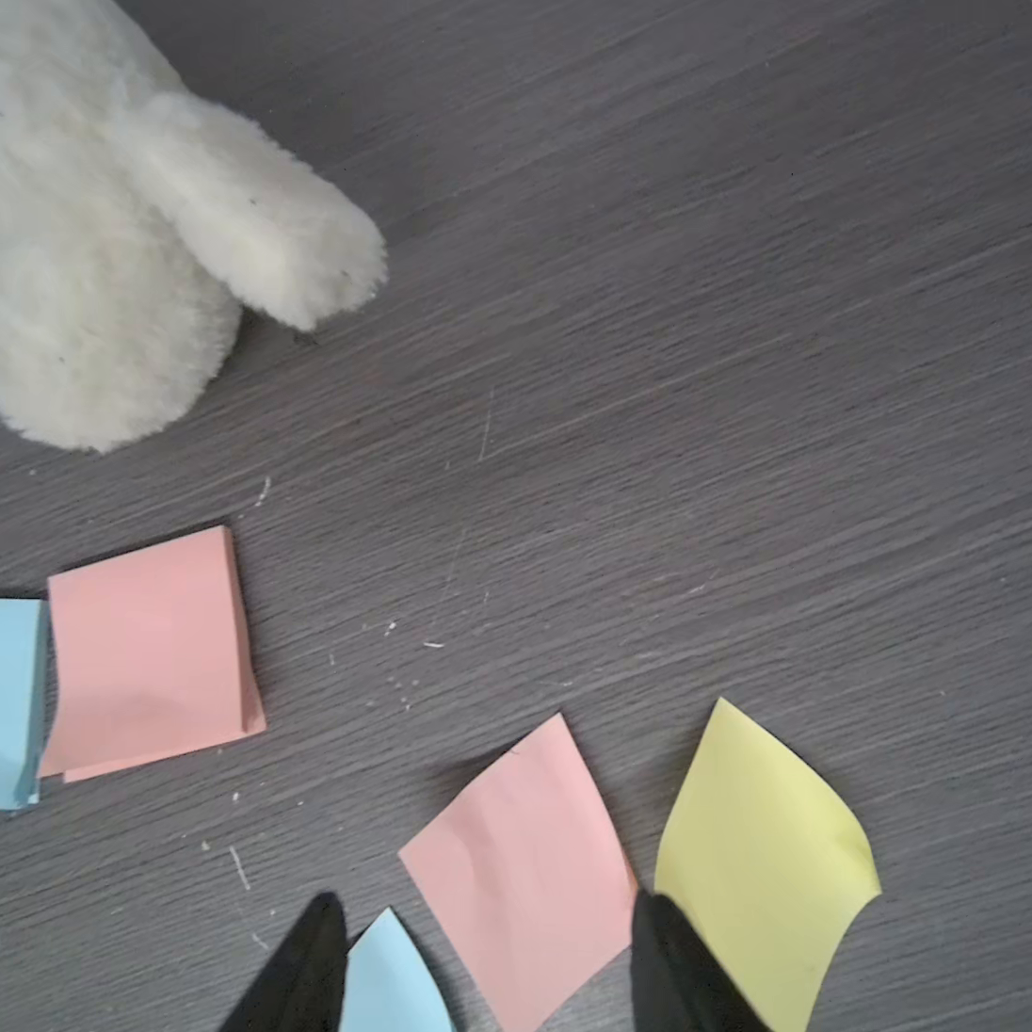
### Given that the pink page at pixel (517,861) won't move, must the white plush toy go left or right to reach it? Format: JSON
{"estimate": "right"}

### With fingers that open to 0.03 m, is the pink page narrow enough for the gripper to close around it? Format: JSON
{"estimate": false}

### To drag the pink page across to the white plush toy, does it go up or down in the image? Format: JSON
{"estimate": "up"}

